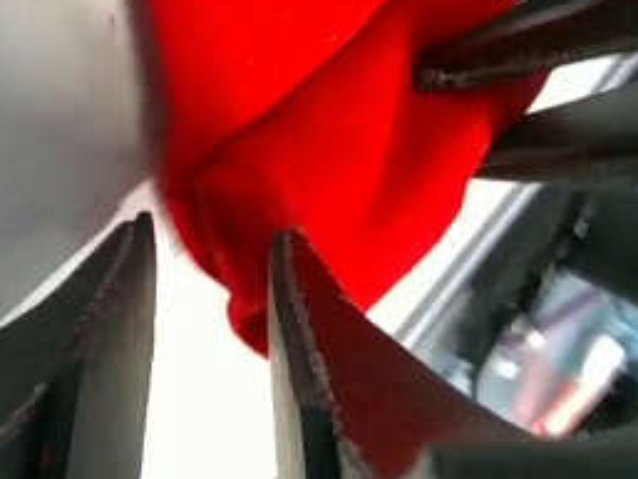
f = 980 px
(1) Which is at less depth: point [3, 107] or point [609, 125]? Tell me briefly.
Solution: Point [3, 107] is nearer.
(2) nearer the camera? point [403, 361] or point [224, 433]
Tell me briefly.
Solution: Point [403, 361] is in front.
(3) Can you tell if point [405, 152] is closer to the camera than point [358, 316]?
Solution: no
(4) Estimate the distance that separates point [358, 316] and point [224, 433]. Tell me briefly.
Solution: It's about 146 mm.
(5) Could you estimate how far point [574, 145] is from the camera? Tell me briefly.
Solution: Point [574, 145] sits about 174 mm away.
(6) Quick check: how far is point [574, 145] from point [403, 361]? Tell me briefly.
Solution: Roughly 90 mm.
(7) Estimate the real-world distance between point [609, 125] and point [405, 152]. Tell me briefly.
Solution: Estimated: 37 mm.
